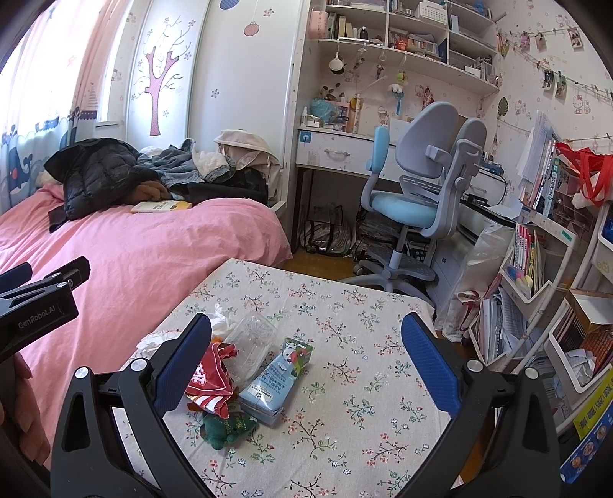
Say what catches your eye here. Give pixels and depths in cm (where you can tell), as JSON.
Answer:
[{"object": "light blue carton", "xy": [280, 379], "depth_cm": 25.8}, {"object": "blue-grey desk chair", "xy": [418, 199], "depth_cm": 81.6}, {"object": "small green toy", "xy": [226, 427], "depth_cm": 19.9}, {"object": "clear plastic cup", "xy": [253, 341]}, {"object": "red snack wrapper", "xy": [211, 377], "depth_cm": 20.8}, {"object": "floral-cloth table", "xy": [368, 345], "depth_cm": 37.9}]

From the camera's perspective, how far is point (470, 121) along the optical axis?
602 millimetres

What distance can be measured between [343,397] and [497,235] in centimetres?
87.3

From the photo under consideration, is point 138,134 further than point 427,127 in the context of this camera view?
Yes

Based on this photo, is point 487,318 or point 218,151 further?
point 218,151

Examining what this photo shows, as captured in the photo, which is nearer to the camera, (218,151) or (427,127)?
(427,127)

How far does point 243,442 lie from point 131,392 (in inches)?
9.71

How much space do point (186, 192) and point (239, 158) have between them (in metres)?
0.321

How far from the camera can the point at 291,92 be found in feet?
3.093

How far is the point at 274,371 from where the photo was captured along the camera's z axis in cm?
25.9

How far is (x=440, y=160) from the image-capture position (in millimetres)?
655

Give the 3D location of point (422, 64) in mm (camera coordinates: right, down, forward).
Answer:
(748, -1176, 1012)

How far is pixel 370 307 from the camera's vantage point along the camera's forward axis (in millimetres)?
473

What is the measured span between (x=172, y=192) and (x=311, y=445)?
38.68 inches

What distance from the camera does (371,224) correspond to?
154.7 cm

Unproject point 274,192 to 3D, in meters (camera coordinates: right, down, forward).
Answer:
(-0.151, -0.281, 1.139)

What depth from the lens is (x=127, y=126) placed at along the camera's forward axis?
1.165 m

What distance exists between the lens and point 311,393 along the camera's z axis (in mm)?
288
